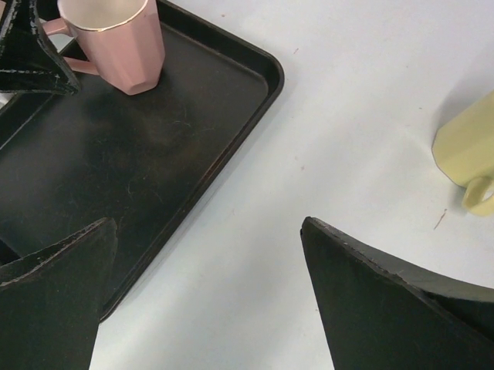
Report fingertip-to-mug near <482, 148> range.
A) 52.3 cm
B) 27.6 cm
B
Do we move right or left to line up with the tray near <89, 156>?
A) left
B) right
A
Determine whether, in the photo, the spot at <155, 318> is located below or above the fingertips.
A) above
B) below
B
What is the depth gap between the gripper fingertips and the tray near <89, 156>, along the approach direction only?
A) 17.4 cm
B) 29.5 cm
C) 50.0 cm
A
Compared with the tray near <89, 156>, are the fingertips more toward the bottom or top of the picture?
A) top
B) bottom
B
